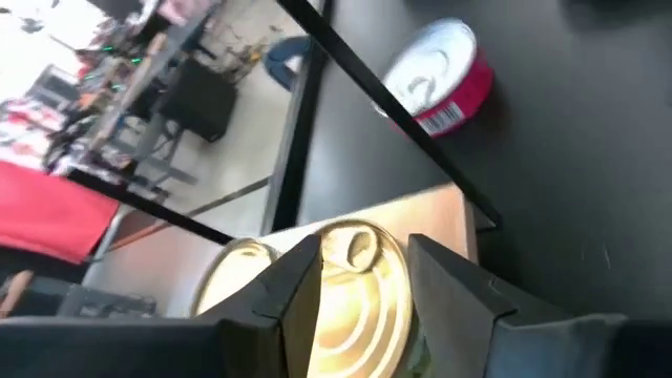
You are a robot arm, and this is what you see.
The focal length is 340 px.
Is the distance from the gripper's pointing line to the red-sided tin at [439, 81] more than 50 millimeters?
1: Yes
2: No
1: Yes
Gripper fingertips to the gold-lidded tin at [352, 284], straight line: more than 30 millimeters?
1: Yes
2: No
1: Yes
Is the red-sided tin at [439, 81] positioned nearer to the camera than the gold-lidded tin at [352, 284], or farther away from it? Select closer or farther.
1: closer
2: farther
2: farther
